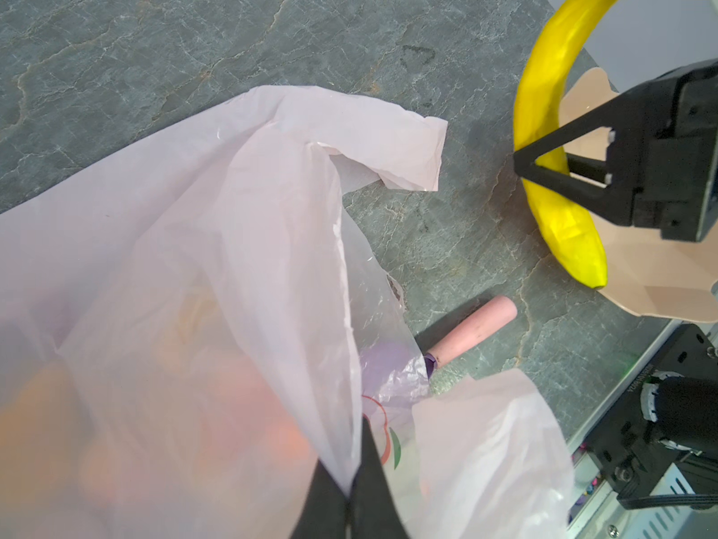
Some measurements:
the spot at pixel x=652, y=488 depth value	31.9 centimeters
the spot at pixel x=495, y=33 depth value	40.3 centimeters
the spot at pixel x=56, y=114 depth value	25.8 centimeters
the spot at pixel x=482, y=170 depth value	35.5 centimeters
